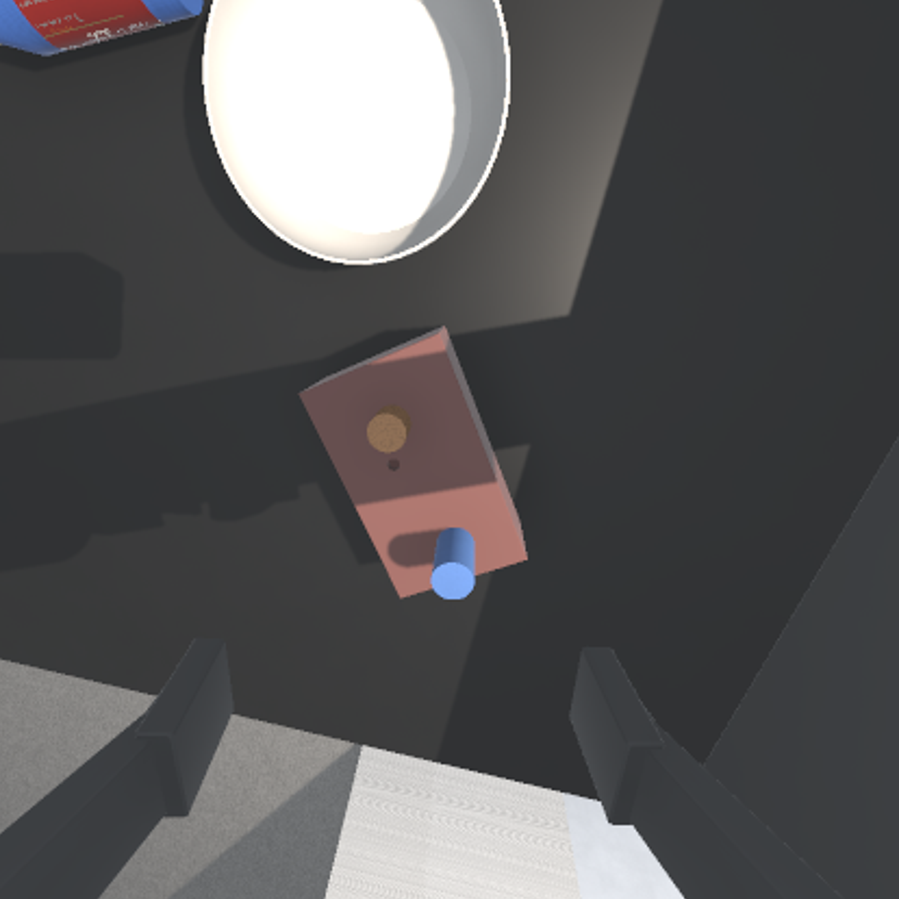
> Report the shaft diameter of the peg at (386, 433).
19 mm.
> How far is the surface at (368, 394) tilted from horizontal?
0 degrees.
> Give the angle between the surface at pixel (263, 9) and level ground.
59 degrees.
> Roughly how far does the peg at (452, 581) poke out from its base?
38 mm.
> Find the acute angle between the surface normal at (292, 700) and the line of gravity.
0 degrees.
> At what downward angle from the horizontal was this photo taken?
73 degrees.
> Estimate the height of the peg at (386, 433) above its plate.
19 mm.
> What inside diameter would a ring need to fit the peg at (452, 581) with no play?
20 mm.
